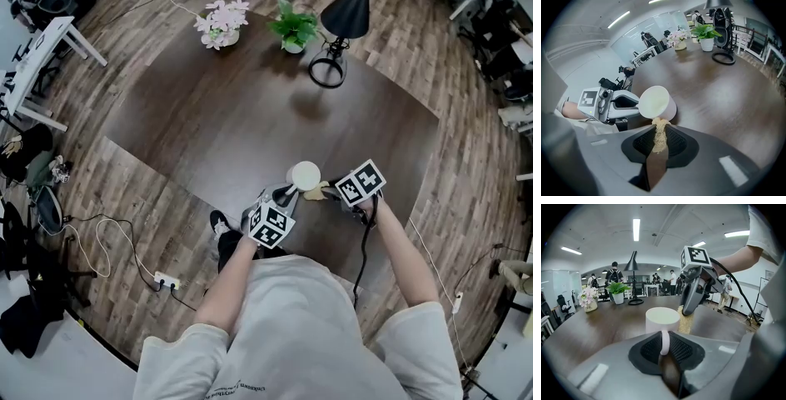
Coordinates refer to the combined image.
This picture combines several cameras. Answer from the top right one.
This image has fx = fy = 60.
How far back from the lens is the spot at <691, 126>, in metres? 0.143 metres
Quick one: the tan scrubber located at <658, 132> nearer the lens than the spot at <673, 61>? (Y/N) Y
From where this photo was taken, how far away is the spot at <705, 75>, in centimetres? 20.5 centimetres
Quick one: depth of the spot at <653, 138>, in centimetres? 9.5 centimetres
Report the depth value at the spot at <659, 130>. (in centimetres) 10.0 centimetres
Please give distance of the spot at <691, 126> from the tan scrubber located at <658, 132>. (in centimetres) 10.0 centimetres
